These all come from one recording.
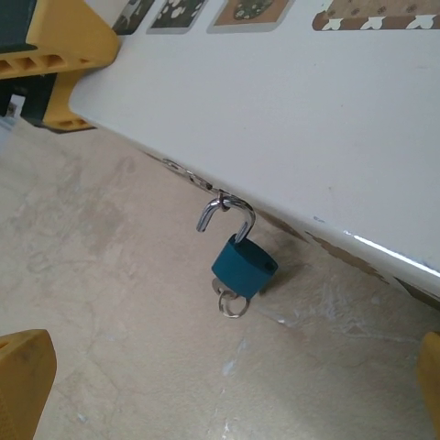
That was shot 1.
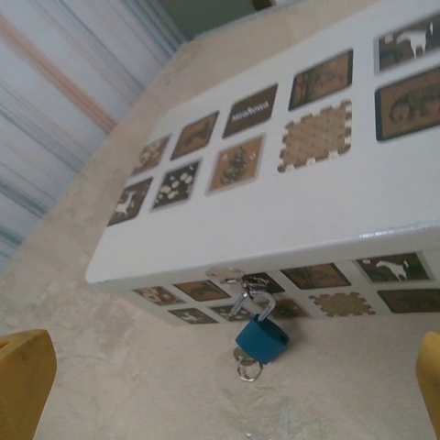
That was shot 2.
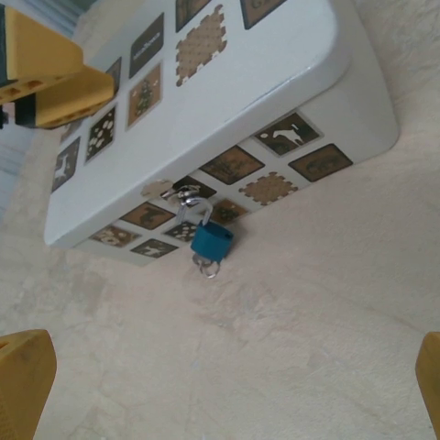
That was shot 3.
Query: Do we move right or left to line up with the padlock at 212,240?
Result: Left.
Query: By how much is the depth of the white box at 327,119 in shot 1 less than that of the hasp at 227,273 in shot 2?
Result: 10.2 cm.
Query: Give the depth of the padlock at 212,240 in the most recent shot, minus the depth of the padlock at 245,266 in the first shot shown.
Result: 8.8 cm.
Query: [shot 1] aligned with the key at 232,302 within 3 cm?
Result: No.
